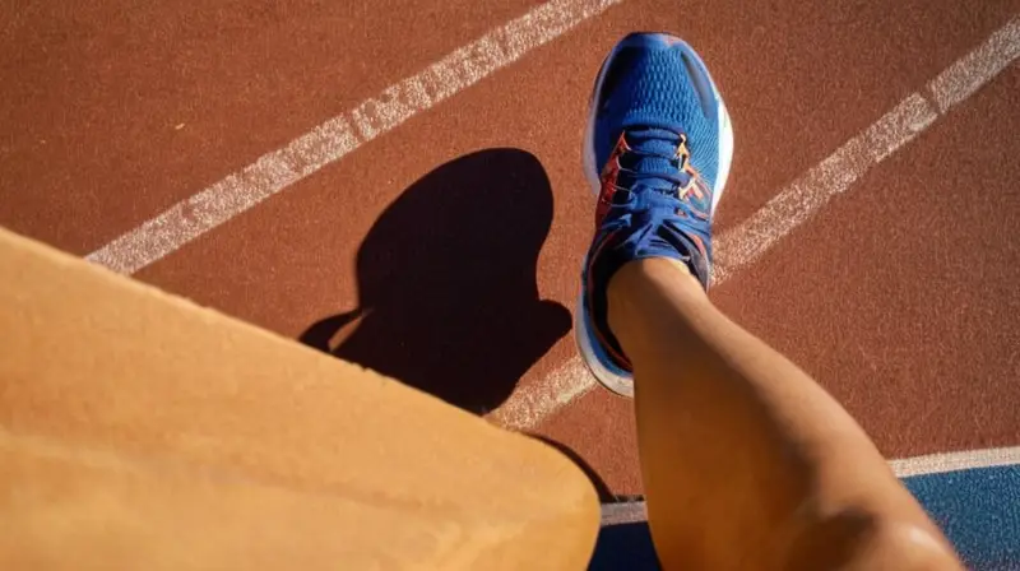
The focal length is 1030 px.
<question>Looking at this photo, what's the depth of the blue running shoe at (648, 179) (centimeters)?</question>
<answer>Roughly 76.9 cm.</answer>
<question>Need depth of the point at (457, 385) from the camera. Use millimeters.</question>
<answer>About 791 mm from the camera.</answer>
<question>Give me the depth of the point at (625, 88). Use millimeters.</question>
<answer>Depth: 800 mm.</answer>
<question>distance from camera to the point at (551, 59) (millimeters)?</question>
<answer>About 824 mm.</answer>
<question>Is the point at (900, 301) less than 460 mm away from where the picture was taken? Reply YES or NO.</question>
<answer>NO</answer>
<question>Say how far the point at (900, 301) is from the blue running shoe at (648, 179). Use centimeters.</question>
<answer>I get 22.2 cm.</answer>
